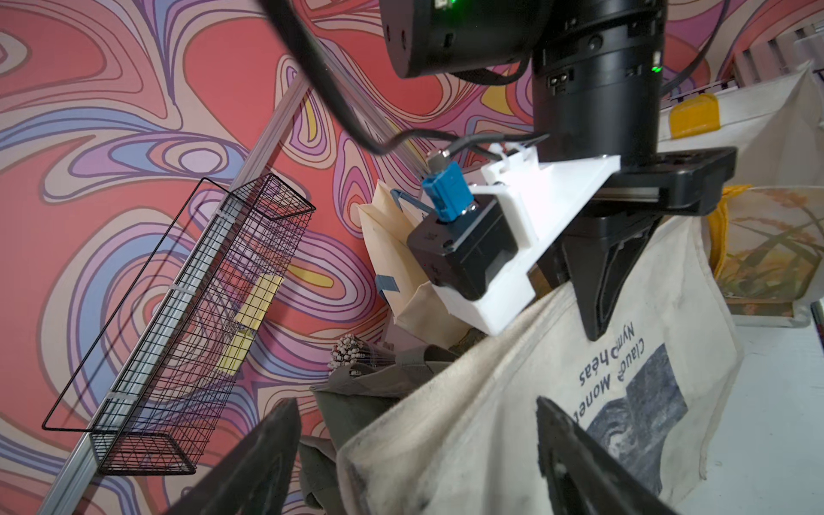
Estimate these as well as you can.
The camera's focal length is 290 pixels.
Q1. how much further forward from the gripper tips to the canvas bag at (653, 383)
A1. Roughly 80 mm ahead of the tips.

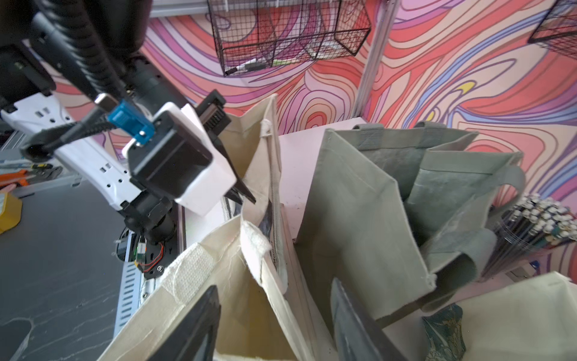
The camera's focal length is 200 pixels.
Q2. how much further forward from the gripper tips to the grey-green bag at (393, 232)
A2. Roughly 106 mm ahead of the tips.

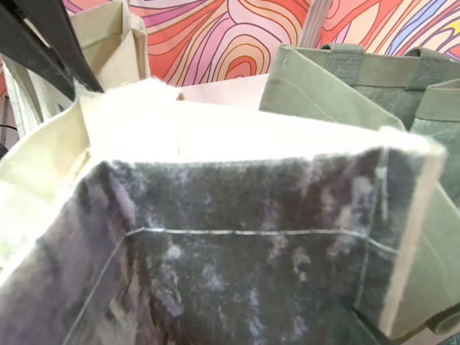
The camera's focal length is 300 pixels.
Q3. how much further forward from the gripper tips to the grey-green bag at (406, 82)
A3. Roughly 267 mm ahead of the tips.

